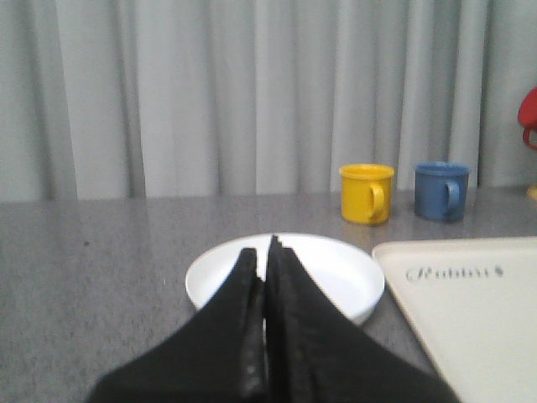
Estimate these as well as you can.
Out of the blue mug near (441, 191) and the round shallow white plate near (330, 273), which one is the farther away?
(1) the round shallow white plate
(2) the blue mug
(2)
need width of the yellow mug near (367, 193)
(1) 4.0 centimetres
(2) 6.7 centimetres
(2)
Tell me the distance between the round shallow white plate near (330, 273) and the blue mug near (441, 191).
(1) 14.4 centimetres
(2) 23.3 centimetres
(2)
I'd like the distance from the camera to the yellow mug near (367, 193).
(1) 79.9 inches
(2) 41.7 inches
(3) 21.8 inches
(3)
